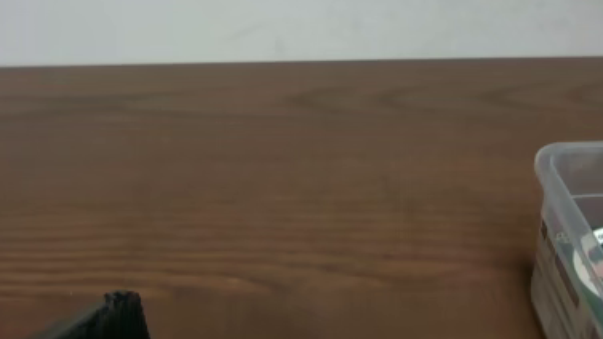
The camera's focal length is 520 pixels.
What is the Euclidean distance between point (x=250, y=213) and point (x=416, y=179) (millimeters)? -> They're about 130 mm apart.
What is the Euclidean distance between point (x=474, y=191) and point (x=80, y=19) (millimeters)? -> They're about 462 mm apart.
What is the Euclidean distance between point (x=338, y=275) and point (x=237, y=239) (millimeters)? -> They're about 78 mm apart.
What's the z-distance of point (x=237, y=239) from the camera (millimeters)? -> Its depth is about 368 mm.
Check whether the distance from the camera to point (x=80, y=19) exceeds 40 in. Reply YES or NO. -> NO
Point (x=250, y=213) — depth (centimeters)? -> Depth: 39 cm.
